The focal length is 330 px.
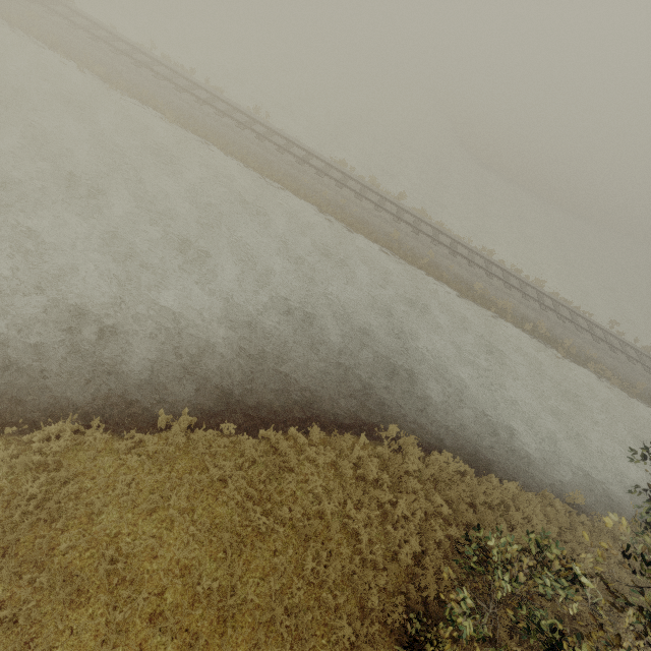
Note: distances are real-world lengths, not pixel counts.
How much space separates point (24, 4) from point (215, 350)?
82.7 feet

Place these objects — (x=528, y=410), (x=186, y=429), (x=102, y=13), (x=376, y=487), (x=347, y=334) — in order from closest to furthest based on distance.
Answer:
1. (x=186, y=429)
2. (x=376, y=487)
3. (x=347, y=334)
4. (x=528, y=410)
5. (x=102, y=13)

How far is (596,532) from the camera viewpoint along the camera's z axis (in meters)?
12.6

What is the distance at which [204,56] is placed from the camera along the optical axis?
1113 inches

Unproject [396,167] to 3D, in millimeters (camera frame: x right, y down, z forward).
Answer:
(6441, -14411, 29656)

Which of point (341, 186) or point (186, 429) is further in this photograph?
point (341, 186)

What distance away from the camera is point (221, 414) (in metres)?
9.73

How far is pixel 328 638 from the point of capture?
753cm

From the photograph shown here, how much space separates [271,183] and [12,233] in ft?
40.2

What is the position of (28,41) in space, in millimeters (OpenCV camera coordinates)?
(-16824, -16131, 18469)

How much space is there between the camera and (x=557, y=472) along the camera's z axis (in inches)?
548

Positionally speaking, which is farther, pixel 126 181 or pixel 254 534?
pixel 126 181

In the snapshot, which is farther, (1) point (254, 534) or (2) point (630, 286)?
(2) point (630, 286)

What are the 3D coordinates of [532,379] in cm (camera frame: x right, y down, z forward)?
(1120, 294, 1761)

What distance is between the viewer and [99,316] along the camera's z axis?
1021 cm

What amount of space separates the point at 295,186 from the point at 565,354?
63.1ft

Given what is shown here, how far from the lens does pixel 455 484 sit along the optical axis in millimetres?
11008

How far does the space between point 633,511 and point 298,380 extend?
15.9 m

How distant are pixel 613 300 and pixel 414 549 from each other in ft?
114

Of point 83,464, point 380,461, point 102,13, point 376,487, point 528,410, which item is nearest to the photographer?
point 83,464
